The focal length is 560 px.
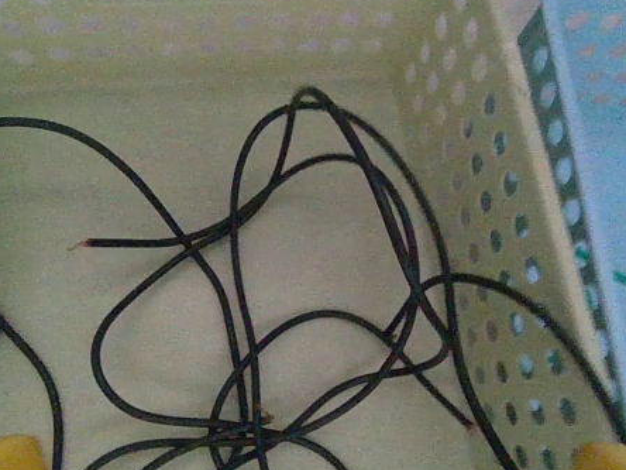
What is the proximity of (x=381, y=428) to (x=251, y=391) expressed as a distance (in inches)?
2.14

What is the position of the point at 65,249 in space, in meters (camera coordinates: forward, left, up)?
(0.220, 0.099, -0.006)

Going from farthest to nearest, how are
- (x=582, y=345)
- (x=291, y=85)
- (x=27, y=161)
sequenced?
(x=291, y=85) → (x=27, y=161) → (x=582, y=345)

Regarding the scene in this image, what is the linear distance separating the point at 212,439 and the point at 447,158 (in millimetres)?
143

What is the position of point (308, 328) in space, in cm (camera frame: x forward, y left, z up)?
(22.7, 0.2, -3.8)

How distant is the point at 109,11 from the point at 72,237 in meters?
0.088

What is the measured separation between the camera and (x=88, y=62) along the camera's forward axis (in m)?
0.229

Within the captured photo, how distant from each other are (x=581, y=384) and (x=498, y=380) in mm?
44

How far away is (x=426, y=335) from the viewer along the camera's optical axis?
9.21 inches

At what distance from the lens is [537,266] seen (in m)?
0.177

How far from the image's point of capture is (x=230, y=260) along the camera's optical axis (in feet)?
0.758

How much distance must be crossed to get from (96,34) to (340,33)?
0.097 metres

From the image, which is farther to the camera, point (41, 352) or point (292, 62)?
point (292, 62)

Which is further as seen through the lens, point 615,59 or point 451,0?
point 615,59

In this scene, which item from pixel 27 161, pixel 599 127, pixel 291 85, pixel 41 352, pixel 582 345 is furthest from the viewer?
pixel 599 127

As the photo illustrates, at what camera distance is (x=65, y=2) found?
0.656 ft

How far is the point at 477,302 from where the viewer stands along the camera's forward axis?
0.213 meters

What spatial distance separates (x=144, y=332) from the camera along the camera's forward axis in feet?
0.707

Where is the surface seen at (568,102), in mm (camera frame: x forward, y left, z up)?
(184, -83, 43)

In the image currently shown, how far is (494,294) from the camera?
0.202m

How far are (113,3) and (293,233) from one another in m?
0.111

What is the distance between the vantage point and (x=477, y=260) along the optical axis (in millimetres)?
211

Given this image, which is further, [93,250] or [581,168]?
[93,250]
